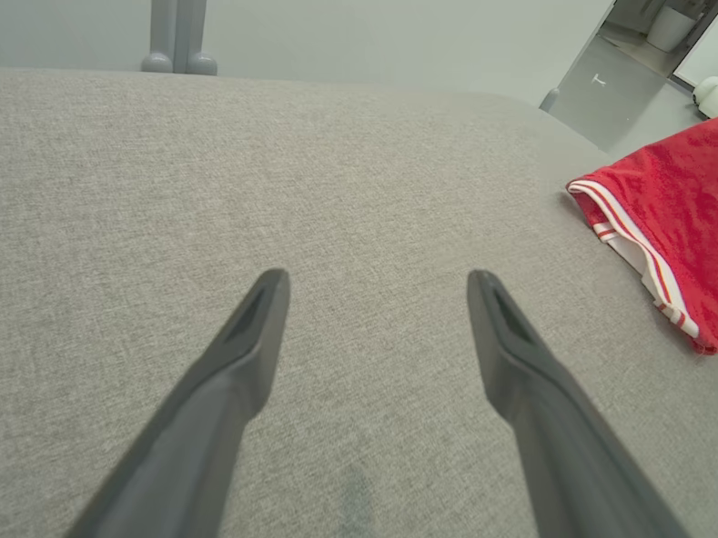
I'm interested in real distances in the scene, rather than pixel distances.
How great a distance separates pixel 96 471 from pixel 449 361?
14.2 cm

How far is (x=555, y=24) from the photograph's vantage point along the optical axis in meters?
0.96

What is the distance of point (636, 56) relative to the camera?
12.100ft

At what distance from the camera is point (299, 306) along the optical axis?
0.20 m

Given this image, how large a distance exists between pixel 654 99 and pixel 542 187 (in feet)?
10.88

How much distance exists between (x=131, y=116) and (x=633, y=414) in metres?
0.33

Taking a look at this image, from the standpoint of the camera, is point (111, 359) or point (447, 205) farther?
point (447, 205)

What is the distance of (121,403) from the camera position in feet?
0.48

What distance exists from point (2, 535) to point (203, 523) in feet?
0.31

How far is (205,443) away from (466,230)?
0.24 m

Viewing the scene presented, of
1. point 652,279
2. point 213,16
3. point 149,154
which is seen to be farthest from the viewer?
point 213,16

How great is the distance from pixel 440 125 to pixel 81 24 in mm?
450

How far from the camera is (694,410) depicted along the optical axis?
25.7cm

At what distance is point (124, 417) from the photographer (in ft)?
0.47

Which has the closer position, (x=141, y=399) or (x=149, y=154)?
(x=141, y=399)

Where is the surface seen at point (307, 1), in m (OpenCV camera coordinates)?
(-0.077, -0.402, 0.646)

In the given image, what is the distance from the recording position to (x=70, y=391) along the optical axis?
5.65 inches

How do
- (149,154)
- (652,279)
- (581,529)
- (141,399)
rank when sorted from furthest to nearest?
(652,279) > (149,154) > (141,399) > (581,529)

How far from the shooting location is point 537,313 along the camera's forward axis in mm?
253

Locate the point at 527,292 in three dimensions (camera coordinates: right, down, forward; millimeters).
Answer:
(101, 13, 263)

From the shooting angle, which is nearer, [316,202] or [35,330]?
[35,330]

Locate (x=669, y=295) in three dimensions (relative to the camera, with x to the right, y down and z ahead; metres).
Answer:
(0.216, 0.018, 0.300)

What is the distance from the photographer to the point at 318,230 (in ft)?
0.77
